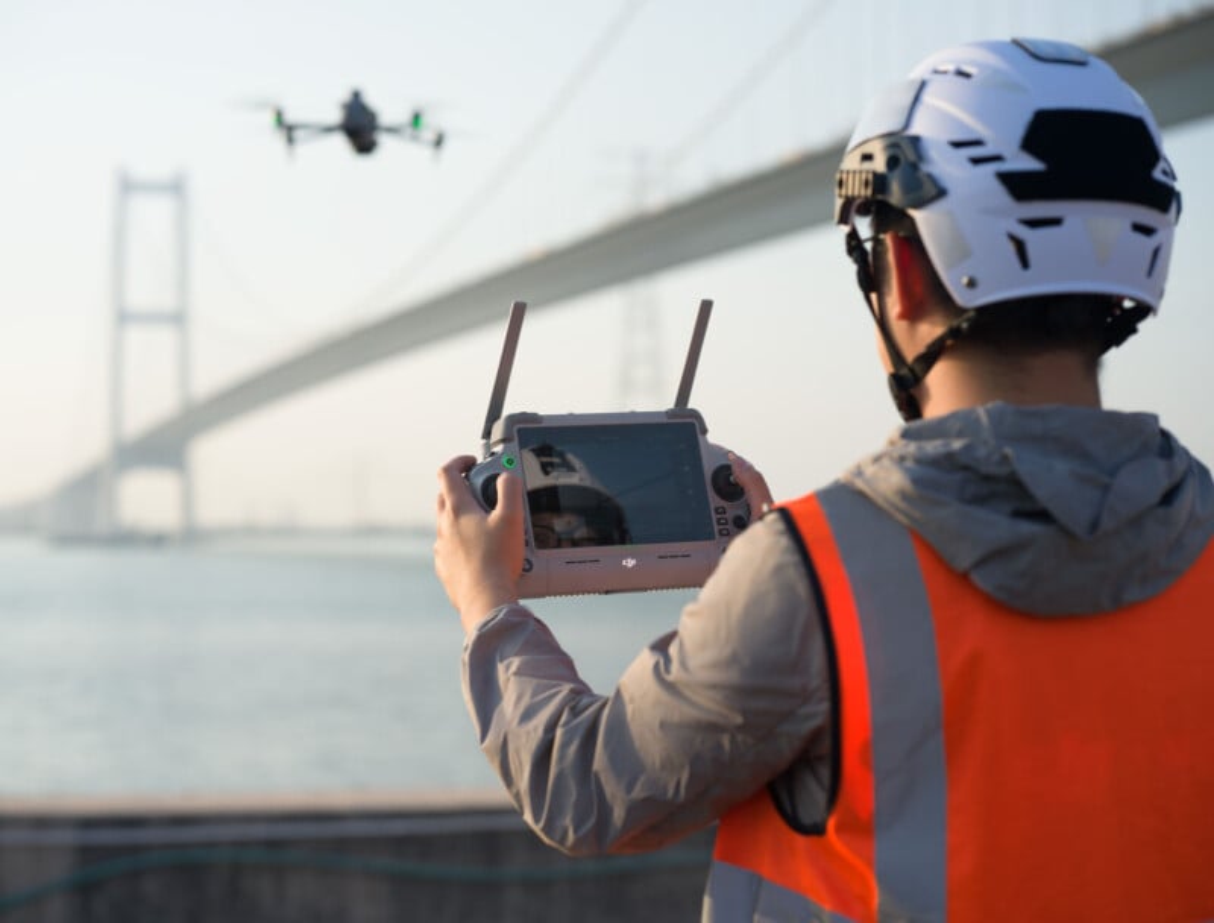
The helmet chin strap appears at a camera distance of 179 centimetres.
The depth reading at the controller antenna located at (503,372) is 210 centimetres.
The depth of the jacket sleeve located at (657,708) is 169 centimetres.
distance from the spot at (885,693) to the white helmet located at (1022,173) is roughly 41 centimetres
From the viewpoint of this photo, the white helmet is 173 centimetres away.
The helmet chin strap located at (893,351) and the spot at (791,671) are 30 centimetres apart.
